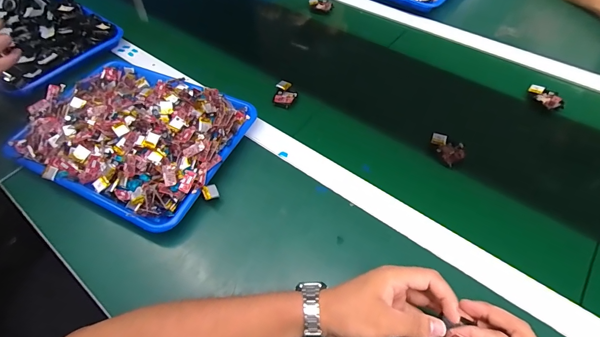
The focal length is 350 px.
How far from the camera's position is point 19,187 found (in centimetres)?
49.6

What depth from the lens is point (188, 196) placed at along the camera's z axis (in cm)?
45.0

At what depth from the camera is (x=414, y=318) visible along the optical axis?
0.324 m

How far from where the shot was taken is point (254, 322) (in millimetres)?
332

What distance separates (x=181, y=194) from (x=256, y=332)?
209mm

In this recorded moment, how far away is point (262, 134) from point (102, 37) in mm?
402

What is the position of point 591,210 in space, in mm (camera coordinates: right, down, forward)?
(832, 120, 1036)

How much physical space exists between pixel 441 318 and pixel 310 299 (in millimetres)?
124

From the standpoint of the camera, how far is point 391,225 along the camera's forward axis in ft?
1.501

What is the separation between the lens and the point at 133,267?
45.7 centimetres

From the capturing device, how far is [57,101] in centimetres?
54.6

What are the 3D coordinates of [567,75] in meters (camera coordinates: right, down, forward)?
(0.465, -0.162, 0.622)

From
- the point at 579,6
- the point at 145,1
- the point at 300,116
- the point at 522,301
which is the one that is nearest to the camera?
the point at 522,301

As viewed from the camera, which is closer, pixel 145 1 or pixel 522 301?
pixel 522 301

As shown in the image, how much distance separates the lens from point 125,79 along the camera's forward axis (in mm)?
593

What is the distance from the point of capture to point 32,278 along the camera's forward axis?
1.971 feet

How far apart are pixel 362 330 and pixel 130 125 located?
41.0 cm

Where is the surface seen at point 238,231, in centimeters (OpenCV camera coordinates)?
(-8.1, 8.1, 44.9)

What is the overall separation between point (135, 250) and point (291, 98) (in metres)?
0.332

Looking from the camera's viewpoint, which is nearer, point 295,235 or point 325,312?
point 325,312

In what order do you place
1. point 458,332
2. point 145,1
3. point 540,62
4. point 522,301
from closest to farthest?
1. point 458,332
2. point 522,301
3. point 540,62
4. point 145,1

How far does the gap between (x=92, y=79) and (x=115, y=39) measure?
0.136 meters

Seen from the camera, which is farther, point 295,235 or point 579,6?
point 579,6
